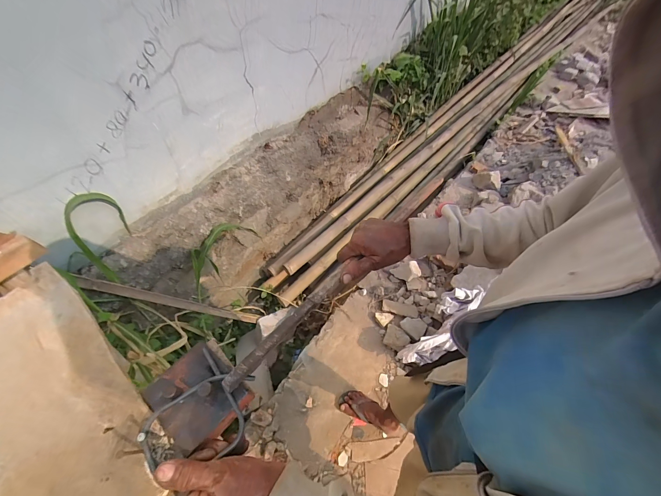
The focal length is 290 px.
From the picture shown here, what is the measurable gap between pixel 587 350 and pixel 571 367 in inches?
0.66

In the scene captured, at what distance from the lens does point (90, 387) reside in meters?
0.360

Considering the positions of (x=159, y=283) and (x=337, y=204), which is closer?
(x=159, y=283)

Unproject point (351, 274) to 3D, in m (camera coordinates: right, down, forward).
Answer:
(0.031, 0.039, 0.443)

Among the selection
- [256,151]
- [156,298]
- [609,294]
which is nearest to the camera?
[609,294]

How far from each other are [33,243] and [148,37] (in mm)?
661

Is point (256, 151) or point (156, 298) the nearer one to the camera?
point (156, 298)

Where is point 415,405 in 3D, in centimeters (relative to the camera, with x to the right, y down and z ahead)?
(20.2, 37.2, 69.7)

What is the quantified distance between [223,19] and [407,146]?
1702 mm

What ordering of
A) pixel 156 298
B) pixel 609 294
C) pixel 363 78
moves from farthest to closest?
pixel 363 78, pixel 156 298, pixel 609 294

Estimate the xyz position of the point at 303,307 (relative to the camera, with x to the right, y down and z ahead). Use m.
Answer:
(-0.037, 0.082, 0.406)

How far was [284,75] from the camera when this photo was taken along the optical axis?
1.367 meters

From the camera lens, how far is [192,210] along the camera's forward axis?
1.329 meters

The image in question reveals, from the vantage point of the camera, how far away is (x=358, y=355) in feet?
4.528

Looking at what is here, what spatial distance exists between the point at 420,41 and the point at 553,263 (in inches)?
100.53

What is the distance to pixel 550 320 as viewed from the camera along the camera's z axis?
0.231 meters

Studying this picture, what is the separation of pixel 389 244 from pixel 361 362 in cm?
105.8

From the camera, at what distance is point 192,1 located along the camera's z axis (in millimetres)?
916

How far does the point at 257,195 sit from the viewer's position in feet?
5.047

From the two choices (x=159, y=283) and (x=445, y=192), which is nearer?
(x=159, y=283)

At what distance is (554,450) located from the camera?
0.197 meters

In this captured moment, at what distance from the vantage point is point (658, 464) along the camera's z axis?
0.140 meters

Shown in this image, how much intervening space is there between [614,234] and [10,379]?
0.645 meters
